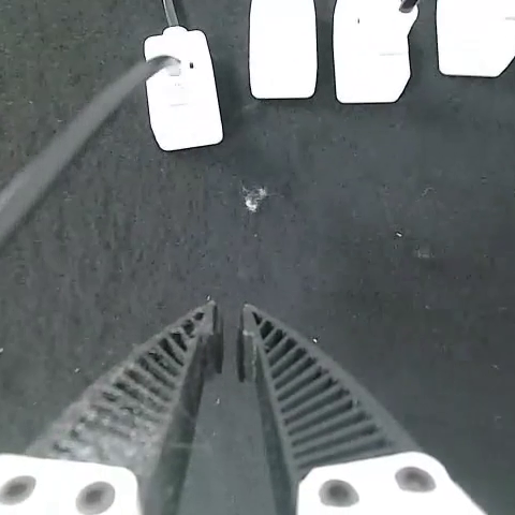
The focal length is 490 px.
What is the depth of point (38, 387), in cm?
19.8
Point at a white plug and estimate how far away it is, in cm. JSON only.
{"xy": [182, 91], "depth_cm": 20.4}
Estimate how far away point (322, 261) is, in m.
0.20
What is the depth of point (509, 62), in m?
0.22
